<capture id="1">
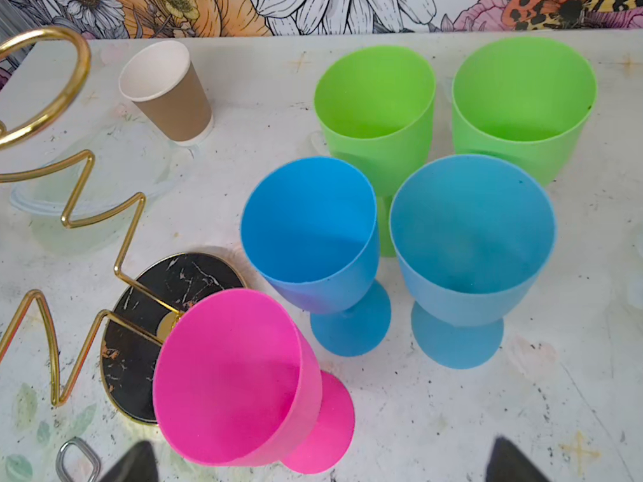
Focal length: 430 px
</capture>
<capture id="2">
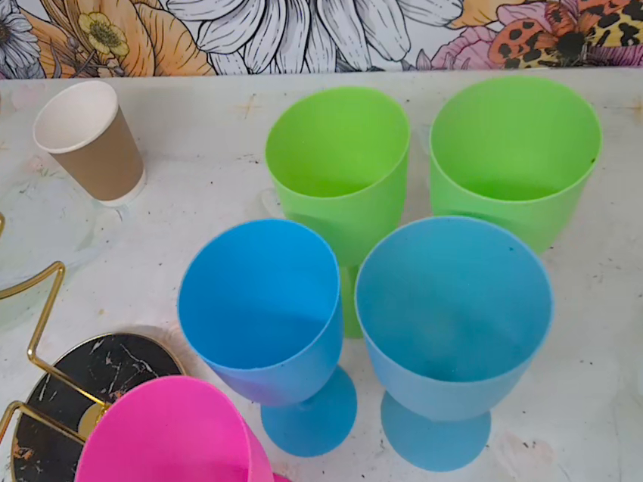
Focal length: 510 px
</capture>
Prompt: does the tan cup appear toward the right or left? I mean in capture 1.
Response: left

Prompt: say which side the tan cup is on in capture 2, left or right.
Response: left

